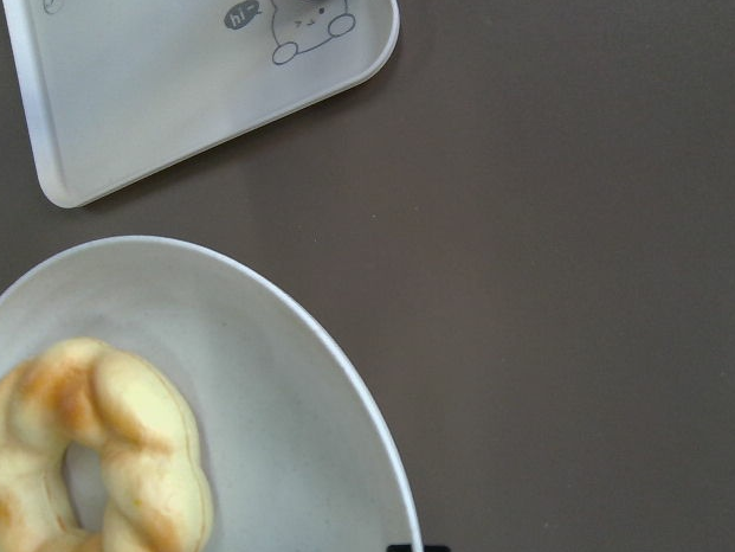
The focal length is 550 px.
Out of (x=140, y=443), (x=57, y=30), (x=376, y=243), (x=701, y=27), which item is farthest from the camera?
(x=57, y=30)

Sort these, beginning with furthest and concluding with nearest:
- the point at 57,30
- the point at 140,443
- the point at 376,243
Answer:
the point at 57,30 → the point at 376,243 → the point at 140,443

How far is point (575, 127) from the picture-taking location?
0.905 feet

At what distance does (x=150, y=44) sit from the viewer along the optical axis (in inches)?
15.18

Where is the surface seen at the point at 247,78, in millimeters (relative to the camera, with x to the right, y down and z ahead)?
(-77, -127, 352)

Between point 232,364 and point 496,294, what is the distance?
6.44 inches

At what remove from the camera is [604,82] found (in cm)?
27.0

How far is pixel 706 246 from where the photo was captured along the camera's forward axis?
25.4 centimetres

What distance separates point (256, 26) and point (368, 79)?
88 millimetres

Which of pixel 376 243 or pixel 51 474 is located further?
pixel 376 243

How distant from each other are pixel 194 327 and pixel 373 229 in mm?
161

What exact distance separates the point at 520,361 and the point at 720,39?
0.586 feet

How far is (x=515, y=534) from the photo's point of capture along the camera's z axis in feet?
0.960

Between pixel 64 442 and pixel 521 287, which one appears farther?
pixel 521 287

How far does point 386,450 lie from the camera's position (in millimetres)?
154

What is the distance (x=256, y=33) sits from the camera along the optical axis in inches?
13.76

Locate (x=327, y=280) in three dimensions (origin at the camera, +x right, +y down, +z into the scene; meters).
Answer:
(-0.025, 0.003, 0.336)

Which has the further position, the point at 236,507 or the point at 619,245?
the point at 619,245

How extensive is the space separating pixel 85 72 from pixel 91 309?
0.995 feet

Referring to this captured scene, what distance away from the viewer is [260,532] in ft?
0.571

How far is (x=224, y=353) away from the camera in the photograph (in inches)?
7.00

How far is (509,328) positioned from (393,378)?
74 mm

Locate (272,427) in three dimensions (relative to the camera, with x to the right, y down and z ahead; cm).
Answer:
(-3.0, 4.8, 17.4)
